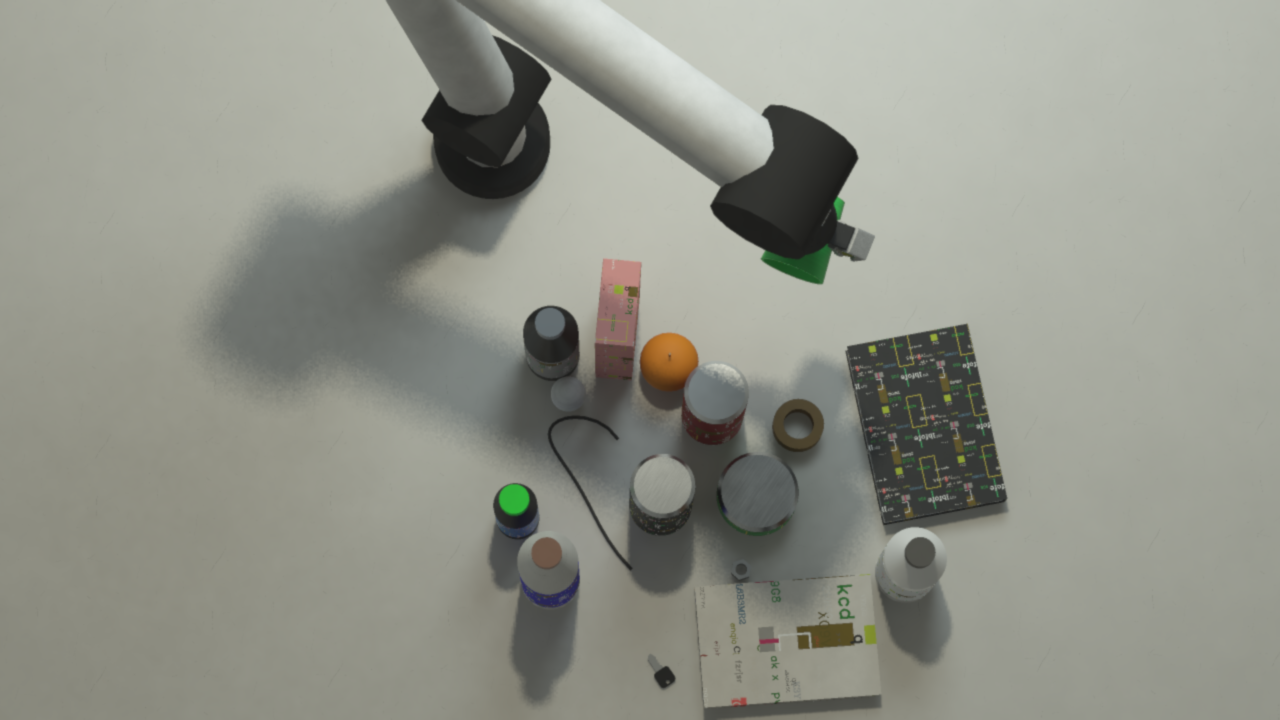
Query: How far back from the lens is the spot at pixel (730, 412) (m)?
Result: From where the picture was taken, the spot at pixel (730, 412) is about 2.74 m away.
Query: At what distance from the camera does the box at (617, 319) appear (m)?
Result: The box at (617, 319) lies at roughly 2.72 m from the camera.
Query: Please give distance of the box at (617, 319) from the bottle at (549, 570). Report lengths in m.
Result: From the box at (617, 319) to the bottle at (549, 570) it is 0.27 m.
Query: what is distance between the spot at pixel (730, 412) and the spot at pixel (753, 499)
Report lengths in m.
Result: The spot at pixel (730, 412) and the spot at pixel (753, 499) sit about 0.12 m from each other.
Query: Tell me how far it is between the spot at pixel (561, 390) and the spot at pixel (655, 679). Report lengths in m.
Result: The straight-line distance between the spot at pixel (561, 390) and the spot at pixel (655, 679) is 0.32 m.
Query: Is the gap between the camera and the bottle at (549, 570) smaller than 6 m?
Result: Yes.
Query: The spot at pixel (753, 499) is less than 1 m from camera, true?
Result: No.
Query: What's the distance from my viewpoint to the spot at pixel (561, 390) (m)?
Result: The spot at pixel (561, 390) has a depth from the camera of 2.83 m.
